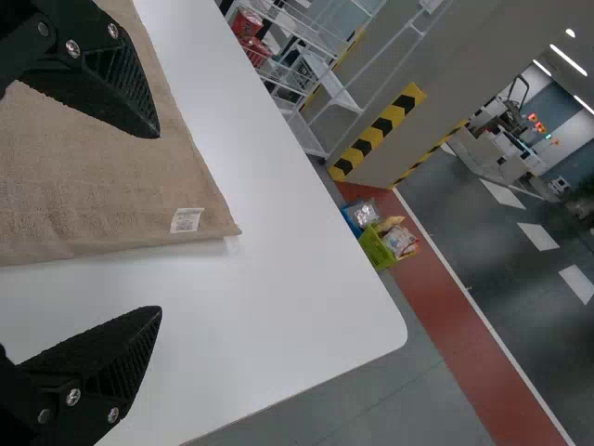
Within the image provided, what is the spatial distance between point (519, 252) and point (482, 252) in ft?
4.478

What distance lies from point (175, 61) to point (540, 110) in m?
9.297

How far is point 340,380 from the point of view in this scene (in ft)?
4.781

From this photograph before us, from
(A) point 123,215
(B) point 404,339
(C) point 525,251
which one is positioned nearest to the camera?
(A) point 123,215

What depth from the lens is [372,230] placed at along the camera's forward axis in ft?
6.665

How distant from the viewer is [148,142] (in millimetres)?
382

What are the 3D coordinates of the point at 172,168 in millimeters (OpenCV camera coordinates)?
(-135, -55, 381)

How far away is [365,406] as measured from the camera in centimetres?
145.2

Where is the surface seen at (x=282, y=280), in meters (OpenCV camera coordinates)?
(-0.019, 0.062, 0.382)

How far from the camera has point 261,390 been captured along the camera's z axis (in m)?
0.288

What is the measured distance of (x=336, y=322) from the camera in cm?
39.3

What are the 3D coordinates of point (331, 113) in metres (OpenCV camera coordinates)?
(0.214, -0.751, 2.561)

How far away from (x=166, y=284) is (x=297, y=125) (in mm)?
2381

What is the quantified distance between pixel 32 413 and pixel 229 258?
25.8cm

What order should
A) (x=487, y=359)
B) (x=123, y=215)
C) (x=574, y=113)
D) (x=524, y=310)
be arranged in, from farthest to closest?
1. (x=574, y=113)
2. (x=524, y=310)
3. (x=487, y=359)
4. (x=123, y=215)

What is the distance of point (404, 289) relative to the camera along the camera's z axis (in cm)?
222.7

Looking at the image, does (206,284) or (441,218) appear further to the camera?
(441,218)

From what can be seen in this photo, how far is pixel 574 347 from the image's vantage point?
3637 mm

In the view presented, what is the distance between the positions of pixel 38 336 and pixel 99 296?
0.044 meters

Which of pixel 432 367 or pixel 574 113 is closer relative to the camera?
pixel 432 367

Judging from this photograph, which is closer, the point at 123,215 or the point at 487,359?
the point at 123,215

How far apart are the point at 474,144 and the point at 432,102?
4693 millimetres

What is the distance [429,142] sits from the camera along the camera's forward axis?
2709 mm
